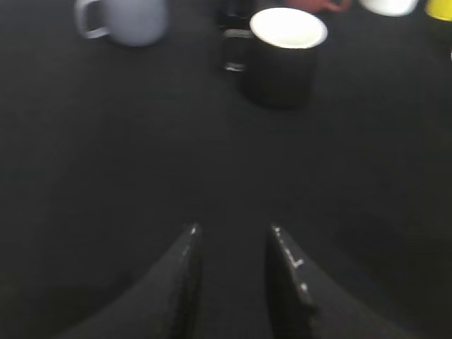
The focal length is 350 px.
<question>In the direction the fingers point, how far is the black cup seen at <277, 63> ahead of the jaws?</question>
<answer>28.7 cm</answer>
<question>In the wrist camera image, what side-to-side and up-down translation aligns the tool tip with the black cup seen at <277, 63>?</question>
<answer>5.1 cm to the right / 3.3 cm up</answer>
